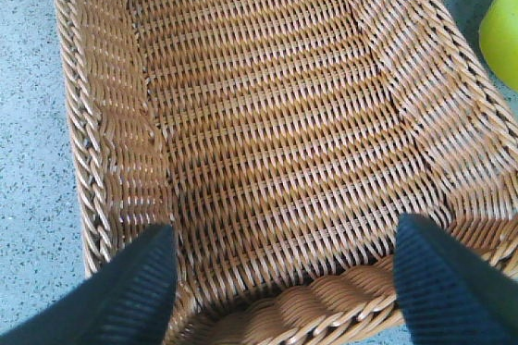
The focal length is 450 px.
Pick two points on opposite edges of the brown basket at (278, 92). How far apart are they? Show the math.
True size ≈ 24.5 cm
Edge pixels: (75, 161), (509, 111)
Apparent size = sqrt((509 - 75)^2 + (161 - 111)^2) = 437 px
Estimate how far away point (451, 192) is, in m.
0.29
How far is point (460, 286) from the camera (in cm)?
8.3
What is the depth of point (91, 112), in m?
0.26
